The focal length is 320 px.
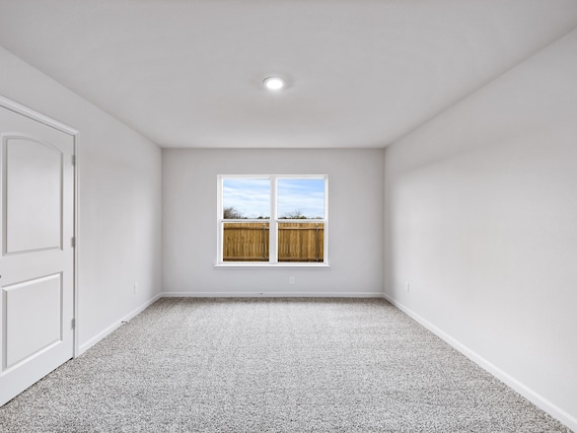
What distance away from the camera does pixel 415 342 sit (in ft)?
10.8

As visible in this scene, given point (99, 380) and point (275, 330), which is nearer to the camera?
point (99, 380)

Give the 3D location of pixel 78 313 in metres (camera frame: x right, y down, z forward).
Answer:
(-1.90, 0.88, 2.81)

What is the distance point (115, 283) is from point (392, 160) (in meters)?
4.00

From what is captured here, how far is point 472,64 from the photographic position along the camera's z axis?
2.34 metres

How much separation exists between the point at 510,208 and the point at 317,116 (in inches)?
76.5

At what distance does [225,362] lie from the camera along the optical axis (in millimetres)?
2734

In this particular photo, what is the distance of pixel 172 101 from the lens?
2.99m

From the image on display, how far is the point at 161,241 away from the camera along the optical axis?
4966 millimetres

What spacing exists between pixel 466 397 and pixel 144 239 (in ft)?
12.9

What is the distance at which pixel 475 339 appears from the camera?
113 inches

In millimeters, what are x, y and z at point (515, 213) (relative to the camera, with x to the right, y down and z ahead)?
(1657, -22, 2420)

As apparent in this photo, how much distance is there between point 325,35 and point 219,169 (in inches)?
132

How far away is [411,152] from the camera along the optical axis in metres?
4.15

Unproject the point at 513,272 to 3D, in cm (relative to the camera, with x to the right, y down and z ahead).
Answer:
(166, 41, 244)

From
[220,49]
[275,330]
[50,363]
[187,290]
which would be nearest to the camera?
[220,49]

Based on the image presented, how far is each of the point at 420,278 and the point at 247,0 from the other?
136 inches

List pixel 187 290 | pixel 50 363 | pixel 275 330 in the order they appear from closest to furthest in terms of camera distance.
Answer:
pixel 50 363
pixel 275 330
pixel 187 290

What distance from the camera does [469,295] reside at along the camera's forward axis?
2964 millimetres

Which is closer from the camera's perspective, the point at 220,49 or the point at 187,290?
the point at 220,49

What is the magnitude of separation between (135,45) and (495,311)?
3267 millimetres

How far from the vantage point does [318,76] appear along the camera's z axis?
8.18ft
